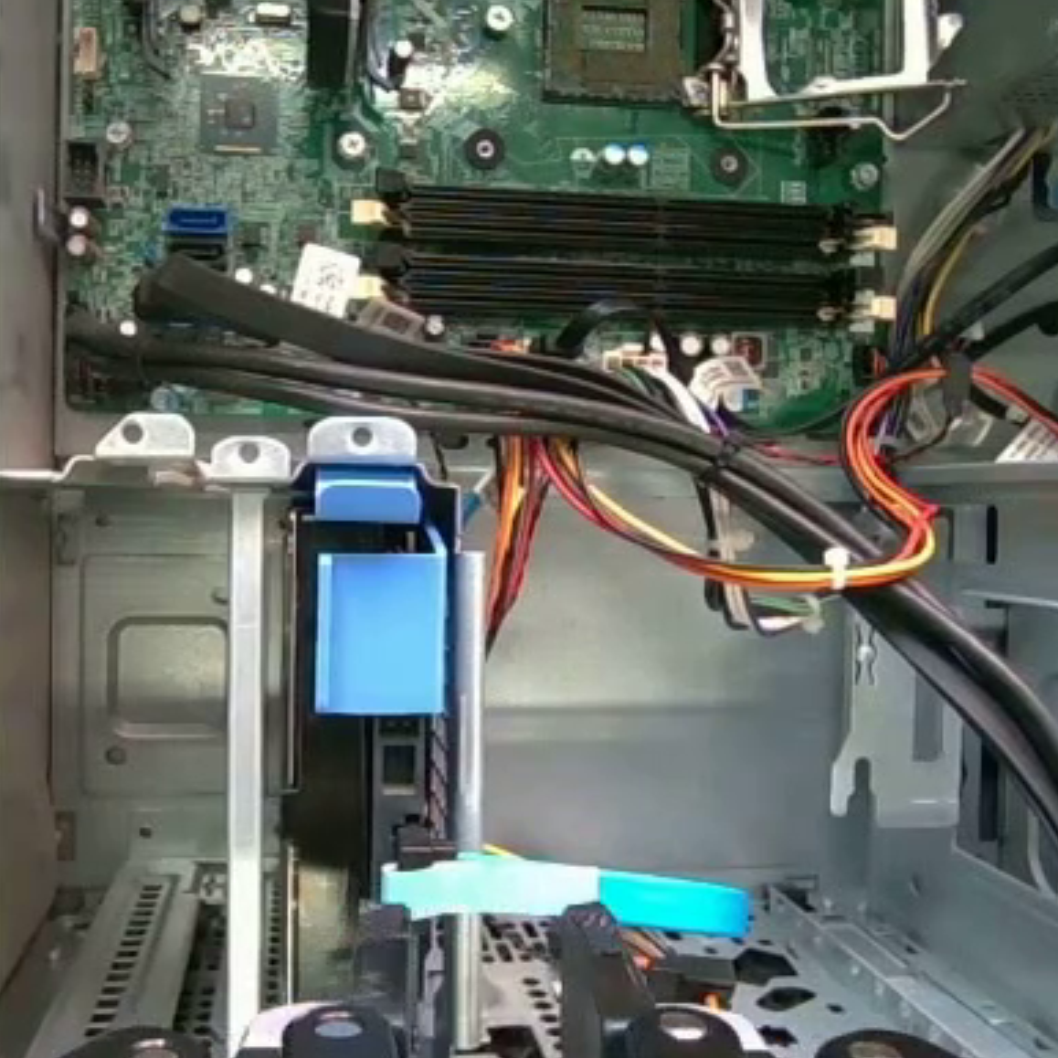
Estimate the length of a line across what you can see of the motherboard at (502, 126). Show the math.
True span ≈ 24.2 cm
Endpoints: (67, 114), (878, 138)
Apparent span = √((878 - 67)² + (138 - 114)²) = 811 px
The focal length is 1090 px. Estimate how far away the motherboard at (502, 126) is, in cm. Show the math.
Distance = focal length · true span / apparent span = 1090 · 24.2 / 811 = 32.5 cm
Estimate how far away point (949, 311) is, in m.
0.34
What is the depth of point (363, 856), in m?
0.18
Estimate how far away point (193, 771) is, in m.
0.33
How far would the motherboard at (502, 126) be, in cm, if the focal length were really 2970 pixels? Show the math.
Distance = focal length · true span / apparent span = 2970 · 24.2 / 811 = 88.6 cm
